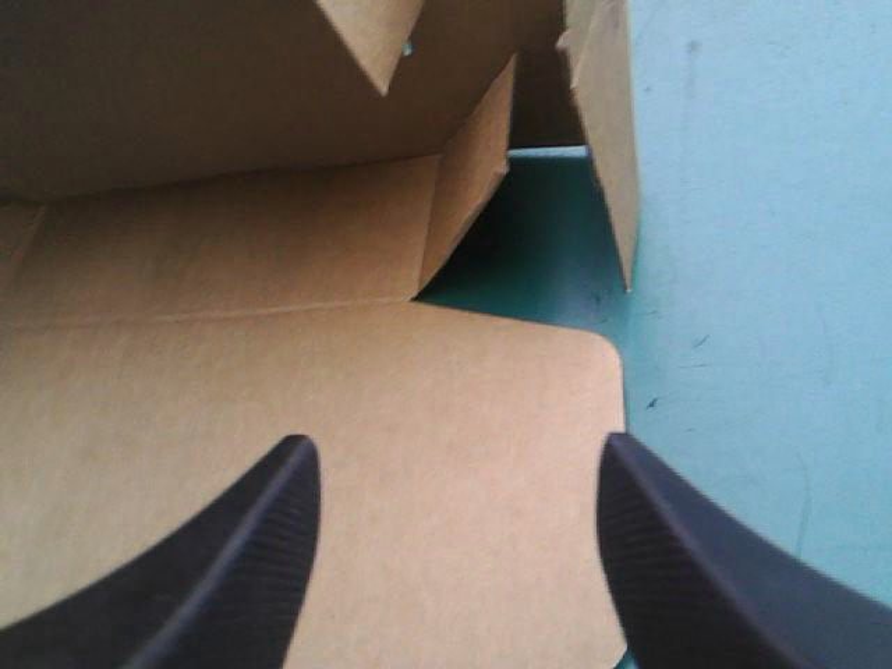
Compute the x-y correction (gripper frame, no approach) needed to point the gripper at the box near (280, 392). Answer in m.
Left: 0.075 m, then down: 0.073 m
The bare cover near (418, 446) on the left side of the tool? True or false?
True
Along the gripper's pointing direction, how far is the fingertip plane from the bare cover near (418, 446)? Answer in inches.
5.2 in
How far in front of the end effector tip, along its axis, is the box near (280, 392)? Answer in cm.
16.9 cm
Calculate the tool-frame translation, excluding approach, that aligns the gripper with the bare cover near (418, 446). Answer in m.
Left: 0.012 m, then down: 0.077 m
